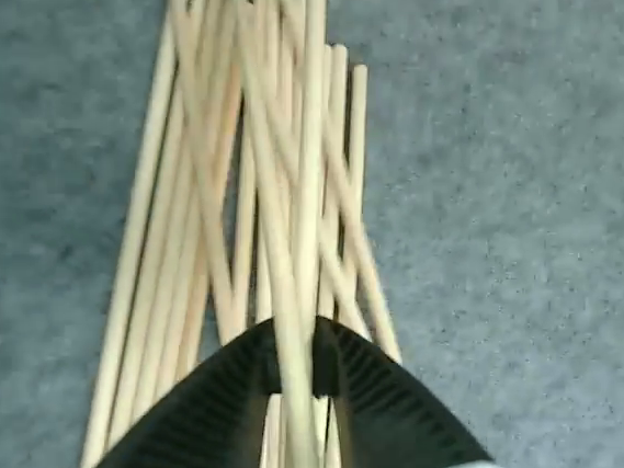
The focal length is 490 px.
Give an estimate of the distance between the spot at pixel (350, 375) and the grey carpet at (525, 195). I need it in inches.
Approximately 5.4in.
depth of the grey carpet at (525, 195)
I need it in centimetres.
Maybe 20.6cm.
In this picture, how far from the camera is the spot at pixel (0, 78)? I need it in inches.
The depth is 7.1in.
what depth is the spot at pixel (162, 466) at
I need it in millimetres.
The camera is 81mm from the spot at pixel (162, 466).
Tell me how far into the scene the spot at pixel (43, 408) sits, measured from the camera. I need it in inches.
It's about 6.7in away.
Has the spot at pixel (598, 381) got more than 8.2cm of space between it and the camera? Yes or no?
Yes.
